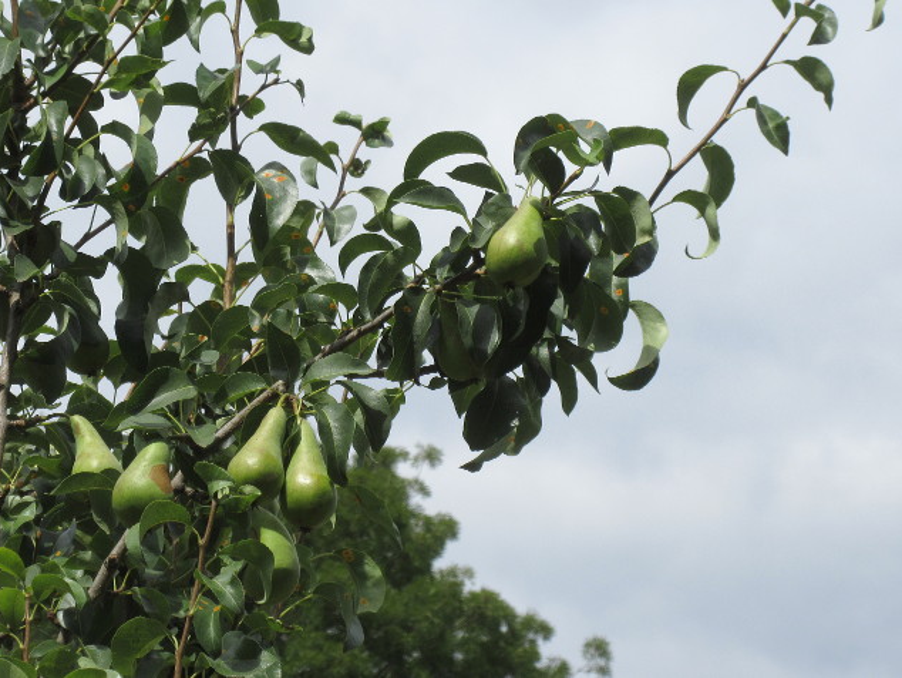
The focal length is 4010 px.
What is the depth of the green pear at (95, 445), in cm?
409.8
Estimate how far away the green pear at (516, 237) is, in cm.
379.8
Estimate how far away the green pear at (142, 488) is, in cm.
394.0
